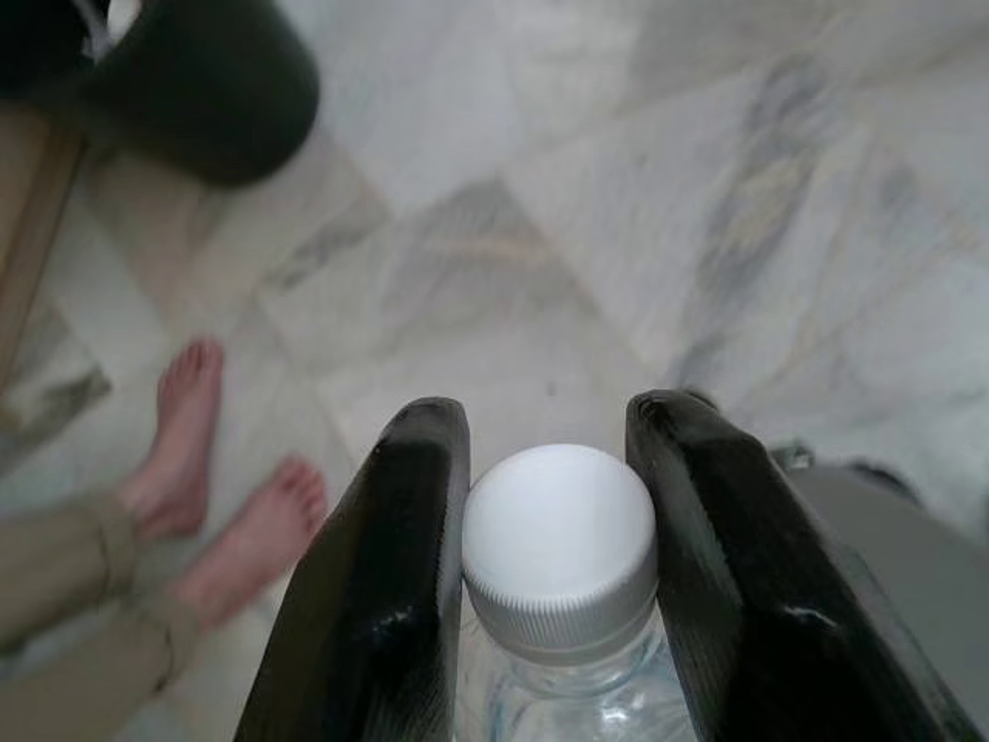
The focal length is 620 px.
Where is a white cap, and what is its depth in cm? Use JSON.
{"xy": [558, 518], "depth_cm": 8.3}
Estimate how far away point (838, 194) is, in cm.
59.7
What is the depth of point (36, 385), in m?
0.843
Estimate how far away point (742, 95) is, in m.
0.628
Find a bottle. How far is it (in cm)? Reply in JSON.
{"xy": [564, 650], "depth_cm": 7.9}
